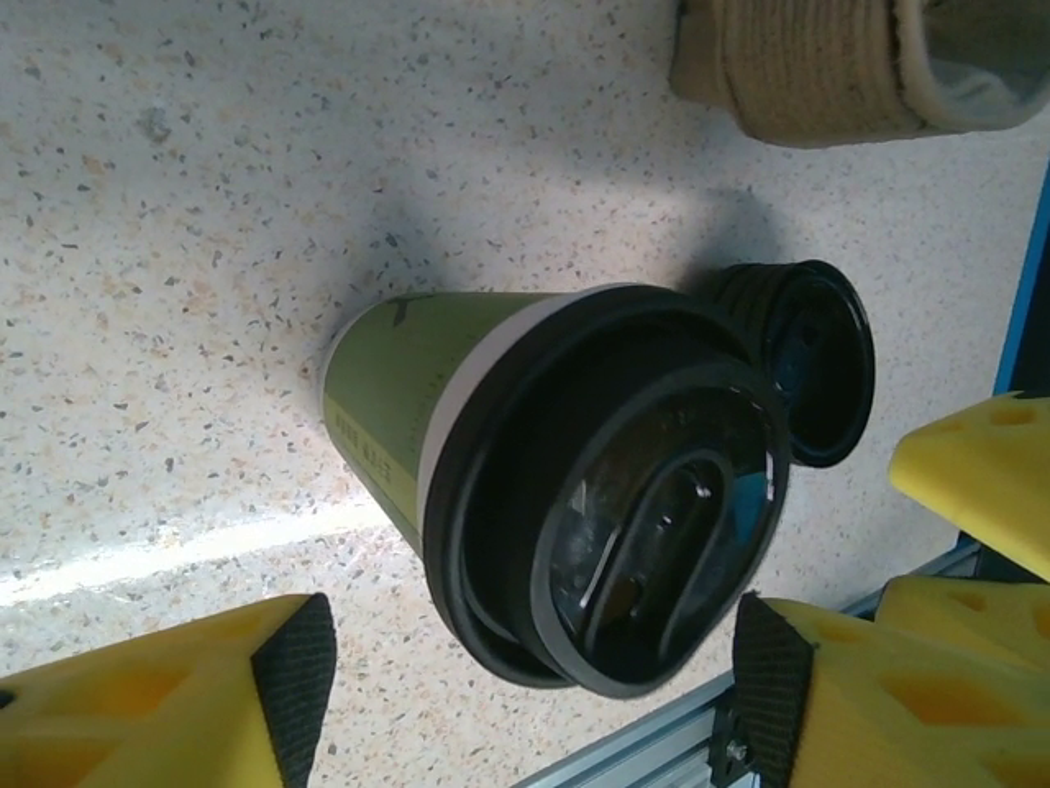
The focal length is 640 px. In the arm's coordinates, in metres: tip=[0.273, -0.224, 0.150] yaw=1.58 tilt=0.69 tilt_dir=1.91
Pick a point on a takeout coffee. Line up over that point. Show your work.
Takeout coffee: at (599, 493)
Spot straight below the gripper: (434, 548)
Offset right in the image ≈ 0.025 m
Offset up in the image ≈ 0.010 m
Image right, in the arm's axes = (cos(yaw), sin(yaw)) = (cos(1.58), sin(1.58)) = (-0.009, 1.000)
Image up, in the arm's axes = (-sin(yaw), cos(yaw)) = (-1.000, -0.009)
Move = offset right × image right + offset up × image up = 0.025 × (-0.009, 1.000) + 0.010 × (-1.000, -0.009) = (-0.010, 0.025) m
New position = tip + move = (0.273, -0.224) + (-0.010, 0.025) = (0.263, -0.199) m
Distance to move = √((-0.010)² + 0.025²) = 0.027 m
Already lined up (within 0.02 m)? 0.027 ≥ 0.02, so no
